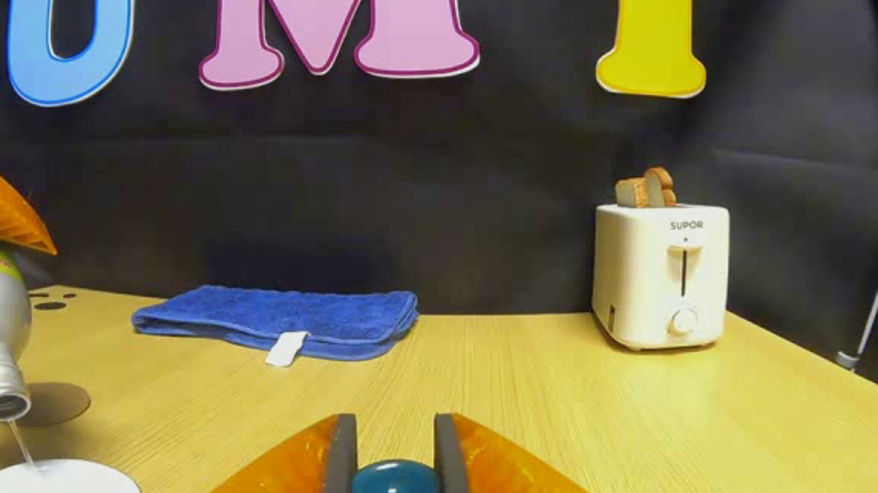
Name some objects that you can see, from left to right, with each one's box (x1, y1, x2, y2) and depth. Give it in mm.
1. blue towel: [133, 285, 418, 360], 555 mm
2. white toaster: [591, 204, 729, 349], 427 mm

